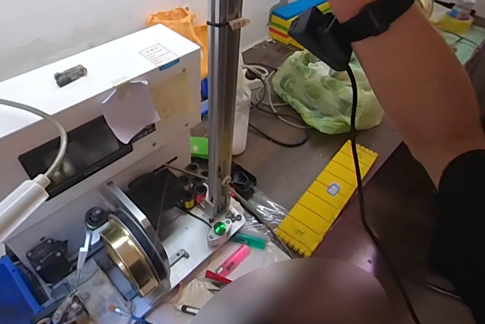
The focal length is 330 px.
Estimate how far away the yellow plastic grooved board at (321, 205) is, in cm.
70.4
